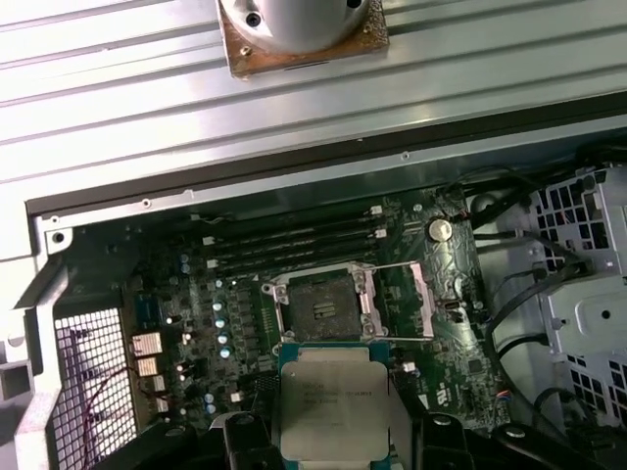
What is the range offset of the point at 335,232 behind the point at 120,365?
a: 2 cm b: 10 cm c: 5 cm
c
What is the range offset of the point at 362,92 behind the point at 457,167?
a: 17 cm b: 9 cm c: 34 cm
b
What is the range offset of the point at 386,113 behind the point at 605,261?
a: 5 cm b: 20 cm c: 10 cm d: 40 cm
c
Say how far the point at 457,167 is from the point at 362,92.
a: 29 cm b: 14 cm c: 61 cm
b
